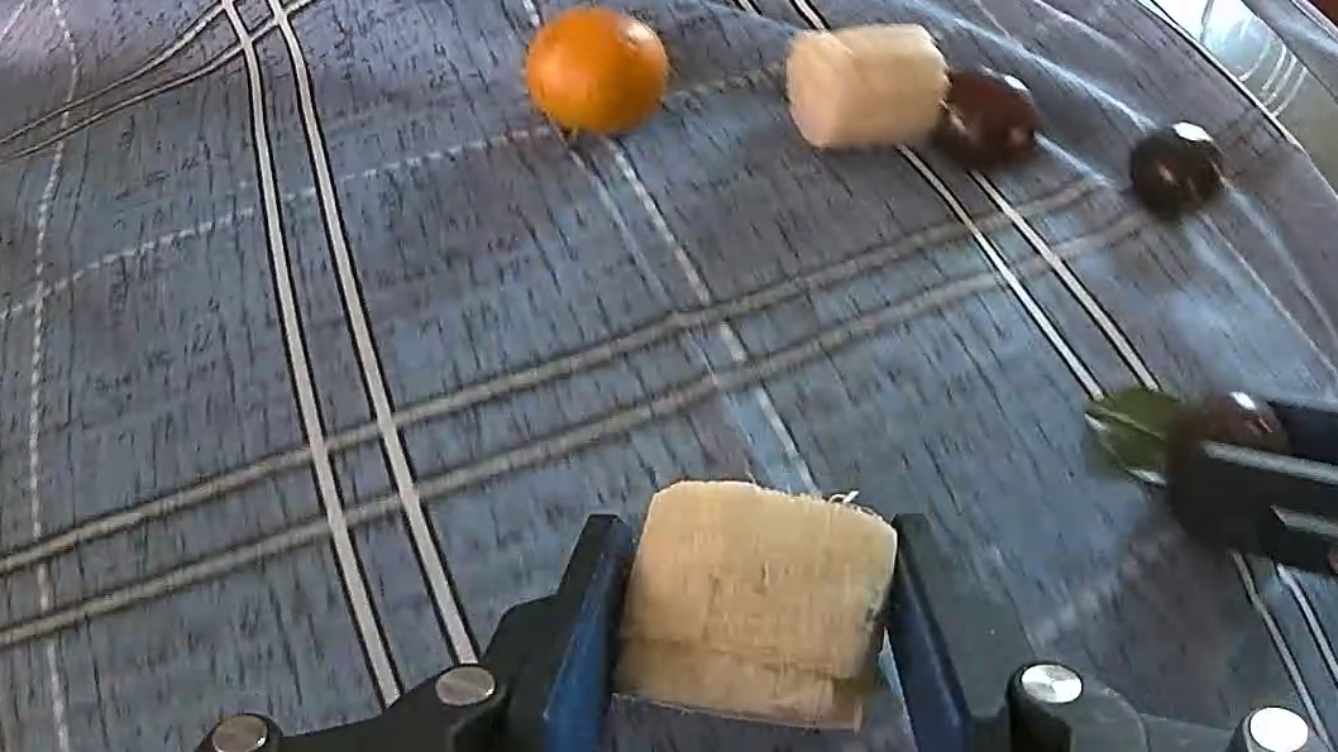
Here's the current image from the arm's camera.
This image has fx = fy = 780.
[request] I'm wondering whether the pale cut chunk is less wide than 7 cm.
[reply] Yes
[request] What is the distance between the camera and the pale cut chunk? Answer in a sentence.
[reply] As far as I can tell, the pale cut chunk is 9.5 cm from the camera.
